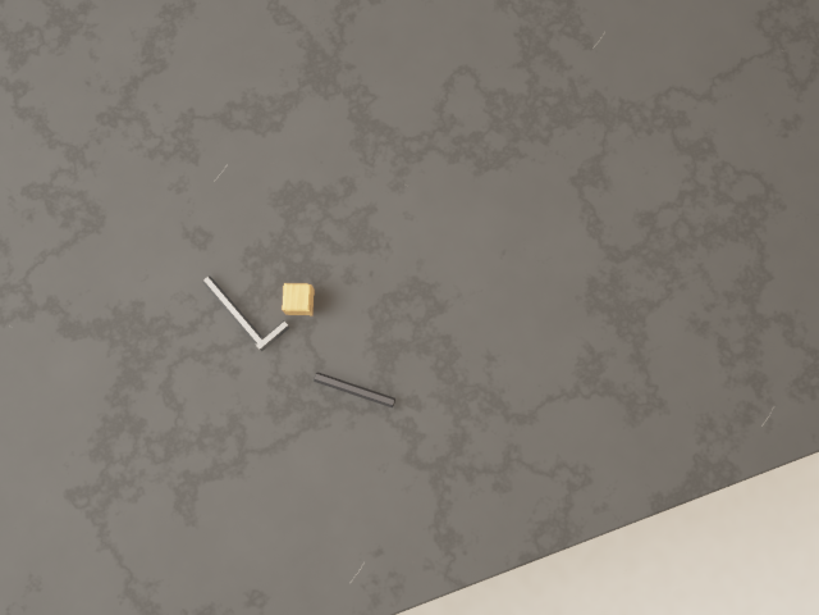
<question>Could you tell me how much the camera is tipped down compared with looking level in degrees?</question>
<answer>79°</answer>
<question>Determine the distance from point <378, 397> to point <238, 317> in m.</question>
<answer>0.15m</answer>
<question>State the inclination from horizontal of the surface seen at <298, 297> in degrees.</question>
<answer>0°</answer>
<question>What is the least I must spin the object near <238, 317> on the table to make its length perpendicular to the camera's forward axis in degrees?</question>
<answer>49°</answer>
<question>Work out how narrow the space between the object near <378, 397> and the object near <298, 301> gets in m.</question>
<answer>0.05m</answer>
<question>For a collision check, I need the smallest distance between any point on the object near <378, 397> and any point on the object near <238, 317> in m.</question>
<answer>0.05m</answer>
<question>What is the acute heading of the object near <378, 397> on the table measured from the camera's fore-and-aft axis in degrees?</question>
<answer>67°</answer>
